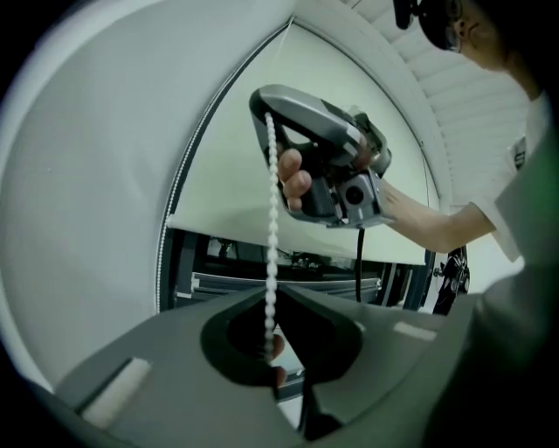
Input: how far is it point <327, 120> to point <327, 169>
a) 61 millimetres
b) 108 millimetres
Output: a
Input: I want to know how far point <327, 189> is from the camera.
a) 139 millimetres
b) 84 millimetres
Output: a
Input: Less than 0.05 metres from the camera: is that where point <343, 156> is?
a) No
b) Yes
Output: a
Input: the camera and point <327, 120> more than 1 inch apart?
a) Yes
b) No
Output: a
